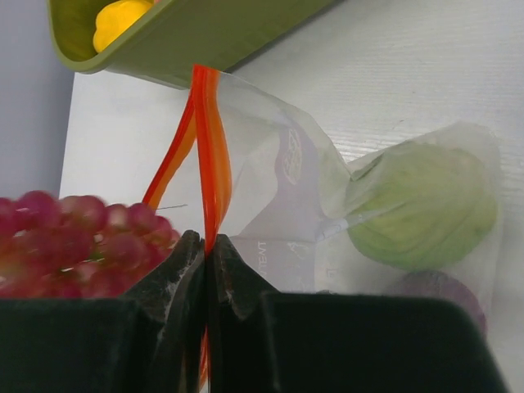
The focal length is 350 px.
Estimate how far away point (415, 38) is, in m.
0.312
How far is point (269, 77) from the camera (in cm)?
40.0
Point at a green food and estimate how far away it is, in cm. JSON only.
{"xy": [420, 202], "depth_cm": 28.7}
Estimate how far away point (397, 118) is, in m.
0.318
